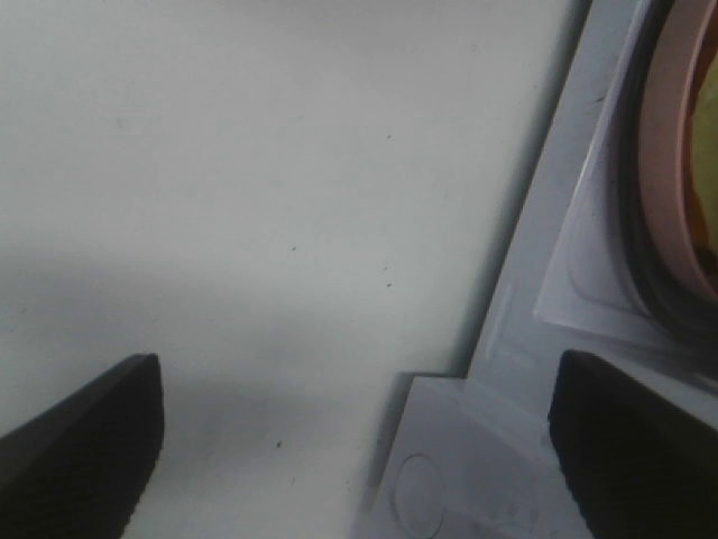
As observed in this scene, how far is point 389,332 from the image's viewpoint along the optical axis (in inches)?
11.35

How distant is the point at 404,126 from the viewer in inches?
10.62

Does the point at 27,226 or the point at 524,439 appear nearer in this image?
the point at 27,226

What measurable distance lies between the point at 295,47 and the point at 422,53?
64 mm

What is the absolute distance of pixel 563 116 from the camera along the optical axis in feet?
0.942

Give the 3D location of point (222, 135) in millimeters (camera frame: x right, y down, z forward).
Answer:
(-56, -46, 230)

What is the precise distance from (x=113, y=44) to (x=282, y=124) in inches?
2.74

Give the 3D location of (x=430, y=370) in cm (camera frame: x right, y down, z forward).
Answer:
(3.9, 6.7, 30.6)

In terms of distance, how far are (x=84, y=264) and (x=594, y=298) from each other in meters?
0.244

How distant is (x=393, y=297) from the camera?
0.285 meters

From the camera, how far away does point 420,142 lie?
27.5 cm

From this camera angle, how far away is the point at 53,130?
0.203 m

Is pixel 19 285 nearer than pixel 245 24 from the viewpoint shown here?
Yes

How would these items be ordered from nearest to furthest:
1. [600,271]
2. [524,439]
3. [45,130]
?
[45,130] → [524,439] → [600,271]

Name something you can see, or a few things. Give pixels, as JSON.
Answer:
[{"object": "dark turntable ring", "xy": [628, 225]}]

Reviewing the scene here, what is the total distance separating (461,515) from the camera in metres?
0.238

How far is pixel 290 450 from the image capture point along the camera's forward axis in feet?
0.896

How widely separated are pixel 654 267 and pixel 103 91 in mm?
275
